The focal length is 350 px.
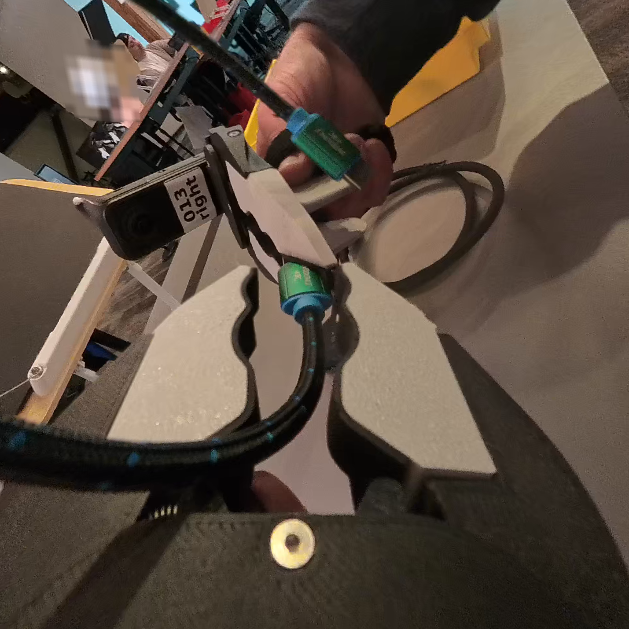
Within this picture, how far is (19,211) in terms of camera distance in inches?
16.91

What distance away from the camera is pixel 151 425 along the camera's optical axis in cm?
6.9

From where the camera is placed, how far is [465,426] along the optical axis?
0.07 m

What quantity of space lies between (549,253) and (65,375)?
0.42 metres

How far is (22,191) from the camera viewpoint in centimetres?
44.7

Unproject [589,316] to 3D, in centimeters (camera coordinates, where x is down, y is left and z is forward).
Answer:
(0.0, -15.3, 20.8)

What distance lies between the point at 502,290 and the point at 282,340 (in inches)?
8.62

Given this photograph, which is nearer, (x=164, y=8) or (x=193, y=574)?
(x=193, y=574)

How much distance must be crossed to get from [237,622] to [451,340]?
73 millimetres

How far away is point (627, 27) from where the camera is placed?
3.560 ft

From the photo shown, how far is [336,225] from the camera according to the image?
203 mm

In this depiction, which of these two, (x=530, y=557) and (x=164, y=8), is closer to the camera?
(x=530, y=557)

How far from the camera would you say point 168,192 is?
233 mm

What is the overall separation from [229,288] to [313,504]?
0.22 meters

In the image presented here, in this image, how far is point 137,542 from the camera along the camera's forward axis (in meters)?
0.05

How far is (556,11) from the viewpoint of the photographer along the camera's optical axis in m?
0.33

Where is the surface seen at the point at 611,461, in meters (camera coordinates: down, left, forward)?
(0.068, -0.138, 0.177)

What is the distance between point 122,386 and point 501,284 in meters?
0.24

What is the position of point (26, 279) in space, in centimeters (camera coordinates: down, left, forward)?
(-4.0, 32.4, 37.9)

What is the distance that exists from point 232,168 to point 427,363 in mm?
149

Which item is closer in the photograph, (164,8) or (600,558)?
(600,558)
